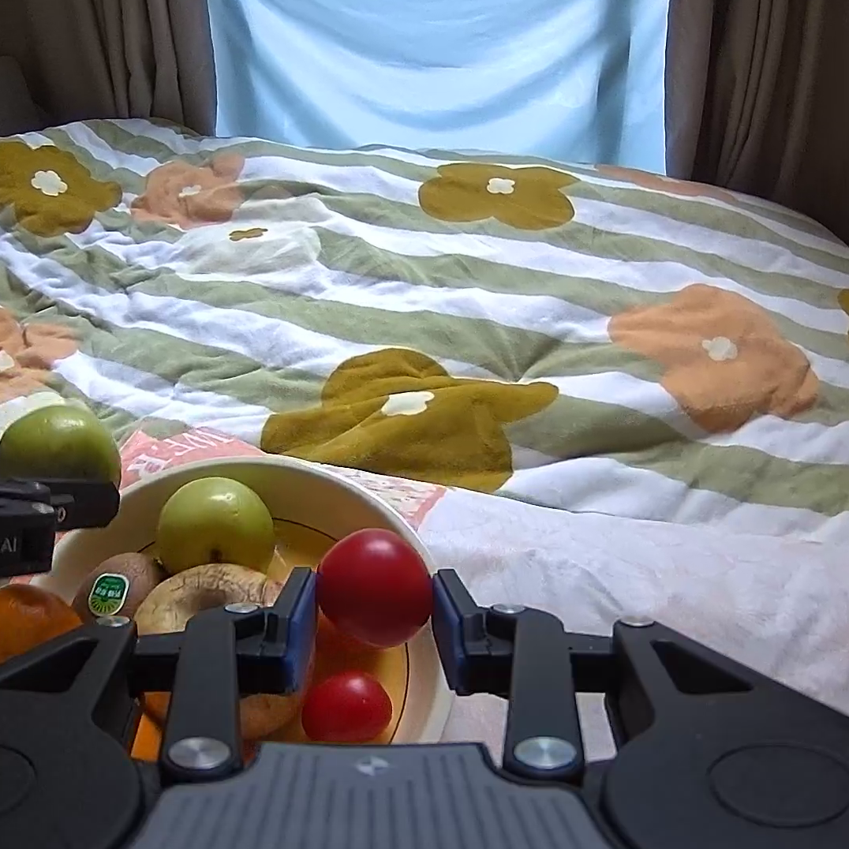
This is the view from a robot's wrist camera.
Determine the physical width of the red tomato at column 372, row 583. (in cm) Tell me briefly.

The red tomato at column 372, row 583: about 3.0 cm.

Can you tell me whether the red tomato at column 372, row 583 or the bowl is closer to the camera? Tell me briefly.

the red tomato

